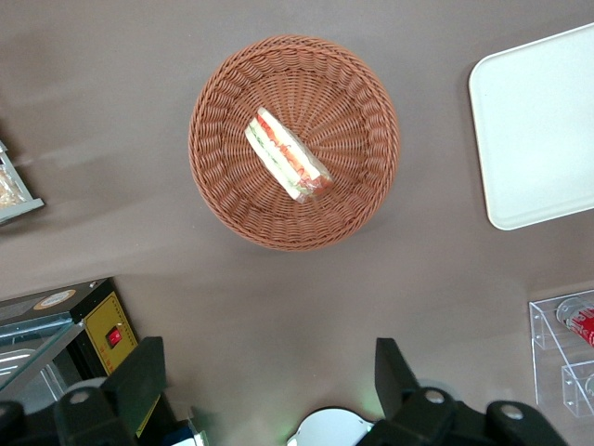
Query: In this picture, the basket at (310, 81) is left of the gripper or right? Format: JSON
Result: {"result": "right"}
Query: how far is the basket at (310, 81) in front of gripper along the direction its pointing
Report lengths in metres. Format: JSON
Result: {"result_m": 0.384}
